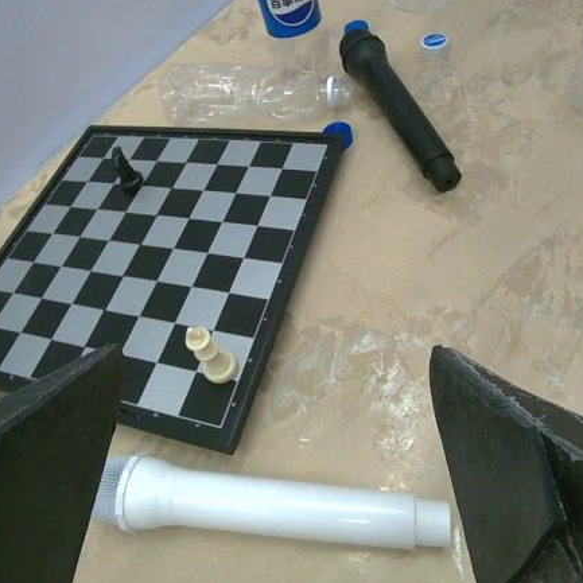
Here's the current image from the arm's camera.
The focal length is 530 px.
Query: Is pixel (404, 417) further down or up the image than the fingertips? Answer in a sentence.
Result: In the image, pixel (404, 417) appears further down.
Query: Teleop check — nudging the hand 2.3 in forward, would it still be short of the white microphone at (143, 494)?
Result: No.
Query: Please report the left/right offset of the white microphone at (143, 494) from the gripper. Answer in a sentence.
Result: In the left-right direction, the white microphone at (143, 494) is displaced from the claw by 92 mm to the left.
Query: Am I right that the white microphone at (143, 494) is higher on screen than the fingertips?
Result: No.
